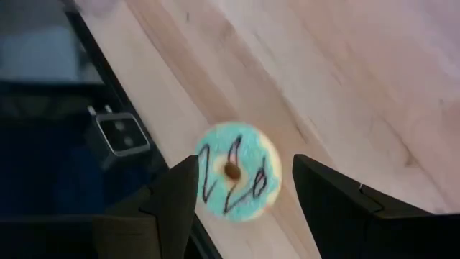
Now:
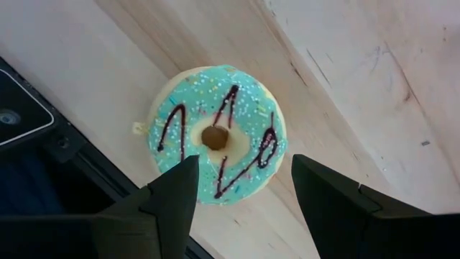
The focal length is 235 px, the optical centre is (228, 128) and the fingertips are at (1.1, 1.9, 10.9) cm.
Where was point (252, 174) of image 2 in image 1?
[248, 200]
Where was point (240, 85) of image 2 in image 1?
[243, 136]
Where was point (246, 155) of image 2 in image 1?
[245, 185]
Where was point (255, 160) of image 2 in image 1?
[251, 190]
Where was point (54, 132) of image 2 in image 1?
[148, 153]
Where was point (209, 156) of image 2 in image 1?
[224, 182]
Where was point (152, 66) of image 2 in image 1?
[202, 118]
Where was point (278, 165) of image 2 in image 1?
[269, 198]
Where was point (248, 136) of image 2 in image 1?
[247, 172]
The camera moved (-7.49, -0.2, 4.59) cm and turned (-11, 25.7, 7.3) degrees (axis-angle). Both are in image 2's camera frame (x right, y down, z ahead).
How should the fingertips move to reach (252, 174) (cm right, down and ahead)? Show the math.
Match in image 1: (248, 200)
Lens distortion: small
Corrected for the turn = (248, 200) rotated by (11, -25.7, -7.3) degrees = (147, 159)
Shift in x = 147 - 252 = -105 px
Pixels from centre = 147 - 228 = -81 px
Depth = (focal length * move right - pixels from centre * move ahead) / shift = (235 * (-7.49) - (-81) * 4.59) / (-105) = (-1760.15 - (-371.79)) / (-105) = -1388.36 / (-105) = 13.2 cm
Right of the camera = (x - centre x) * depth / focal length = (252 - 228) * 13.2 / 235 = 1.3 cm
Down from the camera = (y - centre y) * depth / focal length = (174 - 128) * 13.2 / 235 = 2.6 cm
From the fingertips = (right, down, depth) - fingertips = (1.3, 2.6, 13.2) - (1.1, 1.9, 10.9) = (0.2, 0.7, 2.3) cm
Is that point where the fingertips would close? no
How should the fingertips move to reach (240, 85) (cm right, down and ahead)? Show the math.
Match in image 1: (243, 136)
Lens distortion: small
Corrected for the turn = (243, 136) rotated by (11, -25.7, -7.3) degrees = (130, 94)
Shift in x = 130 - 240 = -110 px
Pixels from centre = 130 - 228 = -98 px
Depth = (focal length * move right - pixels from centre * move ahead) / shift = (235 * (-7.49) - (-98) * 4.59) / (-110) = (-1760.15 - (-449.82)) / (-110) = -1310.33 / (-110) = 11.9 cm
Right of the camera = (x - centre x) * depth / focal length = (240 - 228) * 11.9 / 235 = 0.6 cm
Down from the camera = (y - centre y) * depth / focal length = (85 - 128) * 11.9 / 235 = -2.2 cm
From the fingertips = (right, down, depth) - fingertips = (0.6, -2.2, 11.9) - (1.1, 1.9, 10.9) = (-0.5, -4.1, 1.0) cm
Is that point where the fingertips would close? no
